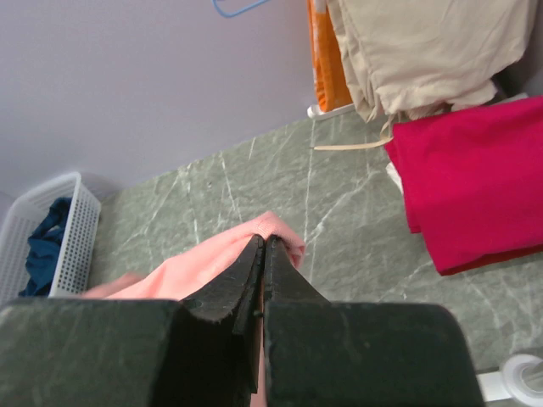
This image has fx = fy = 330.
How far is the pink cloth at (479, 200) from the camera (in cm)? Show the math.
Physical size ≈ 19.7 cm
Endpoints: (461, 111), (491, 254)
Size in pixels = √((491 − 461)² + (254 − 111)²) = 146 px
Distance = focal length × physical size / size in pixels = 330 × 19.7 / 146 = 44.5 cm
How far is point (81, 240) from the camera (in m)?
0.779
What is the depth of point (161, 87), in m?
0.648
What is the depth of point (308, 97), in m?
0.700
